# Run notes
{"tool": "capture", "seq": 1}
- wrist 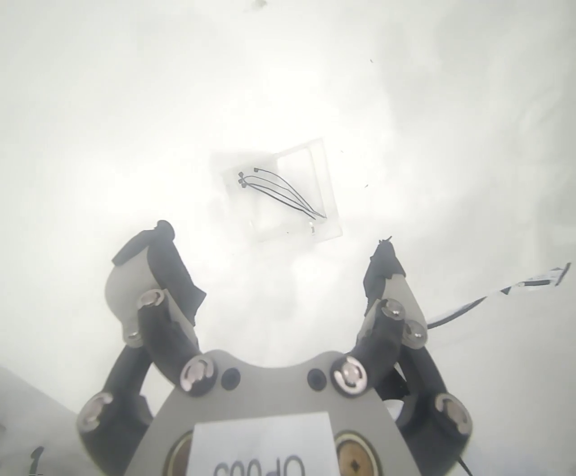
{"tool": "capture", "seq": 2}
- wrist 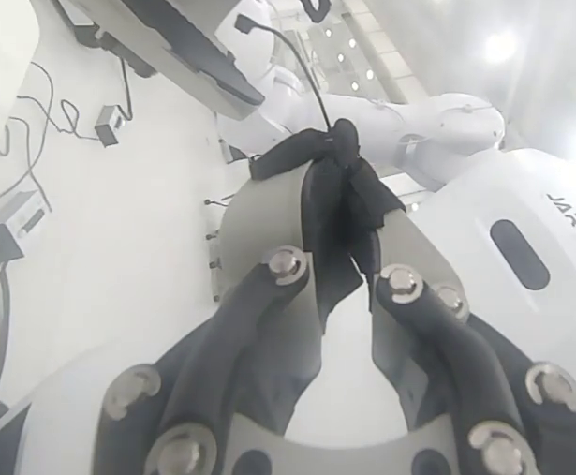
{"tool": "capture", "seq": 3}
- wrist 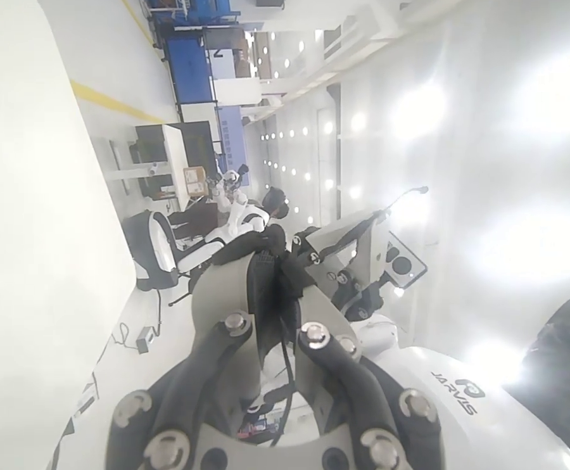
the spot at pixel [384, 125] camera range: 480.4 cm
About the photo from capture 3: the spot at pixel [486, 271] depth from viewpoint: 303.4 cm
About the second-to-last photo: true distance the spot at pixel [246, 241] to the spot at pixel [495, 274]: 30.4 cm
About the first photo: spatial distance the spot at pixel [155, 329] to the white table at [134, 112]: 21.3 cm
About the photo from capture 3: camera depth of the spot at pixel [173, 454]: 5.8 cm
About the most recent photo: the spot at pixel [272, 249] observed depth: 14.1 cm
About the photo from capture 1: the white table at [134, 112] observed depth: 19.1 cm
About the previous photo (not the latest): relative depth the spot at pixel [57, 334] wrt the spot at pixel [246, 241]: 165.7 cm
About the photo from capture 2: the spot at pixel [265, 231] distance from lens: 11.0 cm
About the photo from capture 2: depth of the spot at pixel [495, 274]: 34.6 cm
